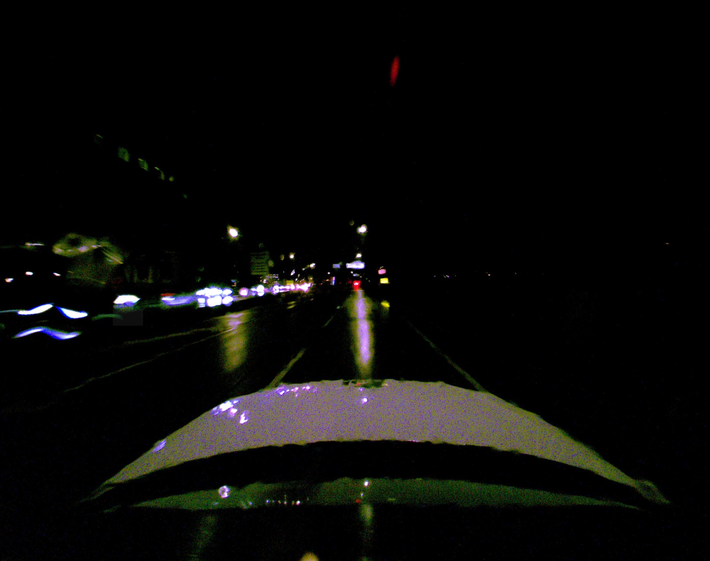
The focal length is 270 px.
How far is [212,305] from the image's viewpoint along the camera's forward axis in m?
15.5

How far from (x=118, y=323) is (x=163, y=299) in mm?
14059

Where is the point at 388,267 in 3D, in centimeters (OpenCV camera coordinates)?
(367, -146, 3448)

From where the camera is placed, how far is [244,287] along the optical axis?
22.0 metres

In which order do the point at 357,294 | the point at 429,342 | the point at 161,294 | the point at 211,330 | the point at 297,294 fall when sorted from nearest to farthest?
the point at 429,342 → the point at 211,330 → the point at 161,294 → the point at 297,294 → the point at 357,294

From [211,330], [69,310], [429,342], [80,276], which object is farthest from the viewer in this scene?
[80,276]

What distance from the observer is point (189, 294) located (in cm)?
4614

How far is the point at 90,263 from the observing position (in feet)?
142

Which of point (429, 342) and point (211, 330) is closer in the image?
point (429, 342)

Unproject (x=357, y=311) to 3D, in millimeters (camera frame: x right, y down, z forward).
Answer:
(-713, 9000, 73804)

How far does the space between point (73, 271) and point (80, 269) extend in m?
0.96

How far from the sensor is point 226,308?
14.5 metres

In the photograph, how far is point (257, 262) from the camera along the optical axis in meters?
22.3

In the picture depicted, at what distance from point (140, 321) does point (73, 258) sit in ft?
167

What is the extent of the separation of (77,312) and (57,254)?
14.4 m

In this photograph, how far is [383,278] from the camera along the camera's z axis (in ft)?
111

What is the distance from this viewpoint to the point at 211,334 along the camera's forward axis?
26.4ft

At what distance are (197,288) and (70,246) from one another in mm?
30442

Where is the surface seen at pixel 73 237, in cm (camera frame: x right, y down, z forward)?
(-2110, -300, 1955)

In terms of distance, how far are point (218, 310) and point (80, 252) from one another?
161 ft

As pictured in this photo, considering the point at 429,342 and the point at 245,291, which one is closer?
the point at 429,342

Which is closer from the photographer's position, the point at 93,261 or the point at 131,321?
the point at 131,321

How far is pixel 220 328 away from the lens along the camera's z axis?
905 cm
